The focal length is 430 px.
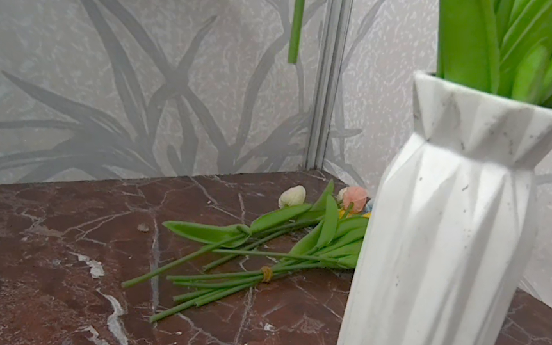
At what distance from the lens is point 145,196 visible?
634 millimetres

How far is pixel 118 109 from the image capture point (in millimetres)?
741

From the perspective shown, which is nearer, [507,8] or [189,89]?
[507,8]

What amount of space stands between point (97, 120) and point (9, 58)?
12.0 centimetres

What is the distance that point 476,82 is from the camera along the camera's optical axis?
16.7 centimetres

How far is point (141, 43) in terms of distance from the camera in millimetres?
732

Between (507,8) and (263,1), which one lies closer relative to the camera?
(507,8)

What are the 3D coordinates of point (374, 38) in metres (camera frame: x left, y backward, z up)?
(-0.184, -0.818, 0.223)

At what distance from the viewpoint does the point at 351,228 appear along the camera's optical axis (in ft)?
1.824

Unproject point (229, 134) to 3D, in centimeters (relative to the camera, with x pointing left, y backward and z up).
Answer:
(7.9, -84.9, 5.9)

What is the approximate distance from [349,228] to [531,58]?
41.4 cm

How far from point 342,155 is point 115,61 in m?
0.423

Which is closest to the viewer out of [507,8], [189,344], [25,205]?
[507,8]

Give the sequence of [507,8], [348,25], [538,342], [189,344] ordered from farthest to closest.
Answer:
[348,25], [538,342], [189,344], [507,8]

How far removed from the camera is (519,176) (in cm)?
17.0

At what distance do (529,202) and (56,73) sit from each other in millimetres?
666

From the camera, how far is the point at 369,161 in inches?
33.01

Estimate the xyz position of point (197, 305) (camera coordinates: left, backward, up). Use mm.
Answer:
(73, -417, -121)

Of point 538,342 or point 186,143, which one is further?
point 186,143

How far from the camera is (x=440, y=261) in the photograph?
0.572ft

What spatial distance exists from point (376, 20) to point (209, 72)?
0.308 m

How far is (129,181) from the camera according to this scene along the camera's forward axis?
26.64 inches
